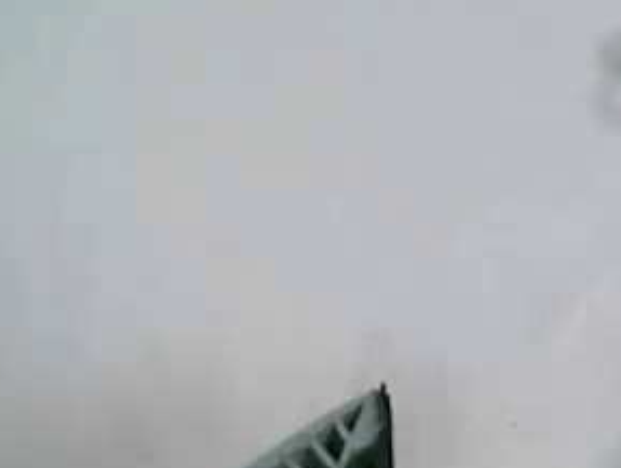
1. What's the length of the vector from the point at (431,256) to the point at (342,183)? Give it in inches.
That's roughly 1.2 inches.
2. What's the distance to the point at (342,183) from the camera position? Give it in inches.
It's about 9.3 inches away.
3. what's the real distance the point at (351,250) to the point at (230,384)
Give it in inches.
Around 1.6 inches.
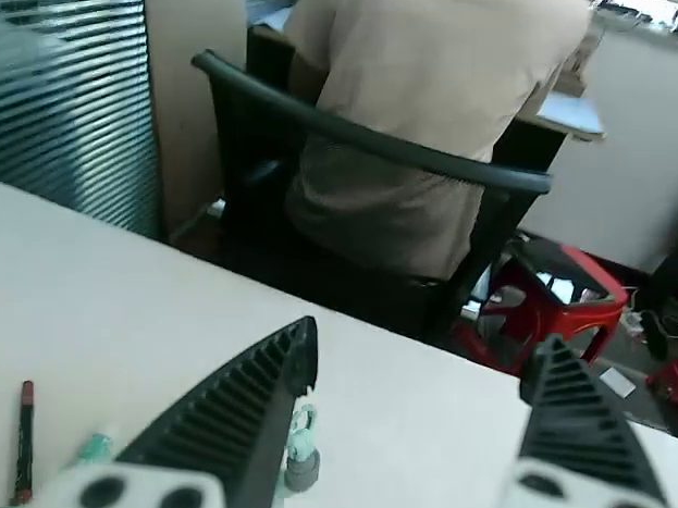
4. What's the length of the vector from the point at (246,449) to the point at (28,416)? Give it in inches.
That's roughly 15.8 inches.
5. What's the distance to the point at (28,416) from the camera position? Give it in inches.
It's about 15.9 inches away.
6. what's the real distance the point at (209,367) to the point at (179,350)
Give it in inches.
Around 1.4 inches.
